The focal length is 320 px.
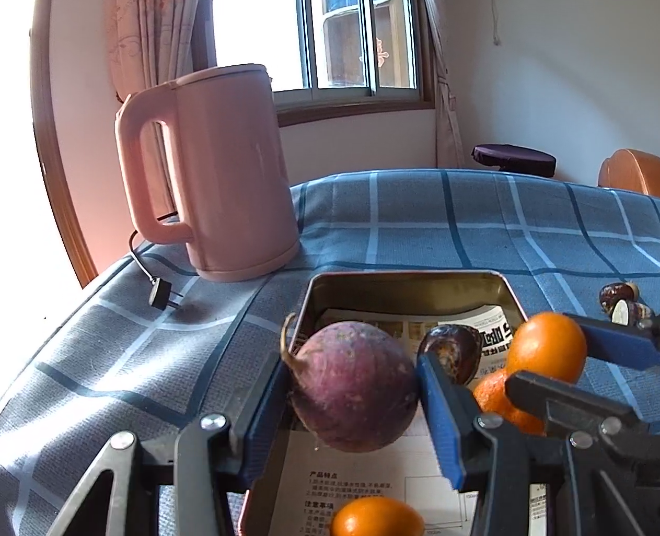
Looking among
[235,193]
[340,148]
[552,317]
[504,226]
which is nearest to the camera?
[552,317]

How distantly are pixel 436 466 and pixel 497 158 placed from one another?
6.814 feet

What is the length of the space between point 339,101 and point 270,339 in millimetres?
1511

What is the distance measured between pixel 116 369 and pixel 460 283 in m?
0.296

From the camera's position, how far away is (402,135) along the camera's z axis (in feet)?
6.179

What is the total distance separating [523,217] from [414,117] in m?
1.857

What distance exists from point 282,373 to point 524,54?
2738mm

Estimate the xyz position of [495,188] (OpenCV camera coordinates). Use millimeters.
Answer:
(236, -117, 407)

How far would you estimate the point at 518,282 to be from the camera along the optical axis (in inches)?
11.17

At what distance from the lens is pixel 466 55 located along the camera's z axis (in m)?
1.976

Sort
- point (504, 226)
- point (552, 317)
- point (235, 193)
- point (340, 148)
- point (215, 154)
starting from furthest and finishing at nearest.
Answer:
point (340, 148) → point (504, 226) → point (235, 193) → point (215, 154) → point (552, 317)

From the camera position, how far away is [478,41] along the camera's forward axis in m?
1.856

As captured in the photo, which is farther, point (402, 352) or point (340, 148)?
point (340, 148)

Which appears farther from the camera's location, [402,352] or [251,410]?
[402,352]

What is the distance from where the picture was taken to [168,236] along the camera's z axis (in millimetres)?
304

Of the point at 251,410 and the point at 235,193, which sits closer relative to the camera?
the point at 251,410

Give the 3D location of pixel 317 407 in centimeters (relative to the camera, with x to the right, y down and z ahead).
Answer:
(-0.5, 4.6, 9.8)

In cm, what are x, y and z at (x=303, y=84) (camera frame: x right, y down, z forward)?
(-13.5, -86.1, 132.4)

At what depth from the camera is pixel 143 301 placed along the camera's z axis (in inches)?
11.95

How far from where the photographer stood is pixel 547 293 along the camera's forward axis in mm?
260

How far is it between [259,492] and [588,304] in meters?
0.316

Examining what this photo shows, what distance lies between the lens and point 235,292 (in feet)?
1.057

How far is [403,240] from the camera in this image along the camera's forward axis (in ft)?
1.266
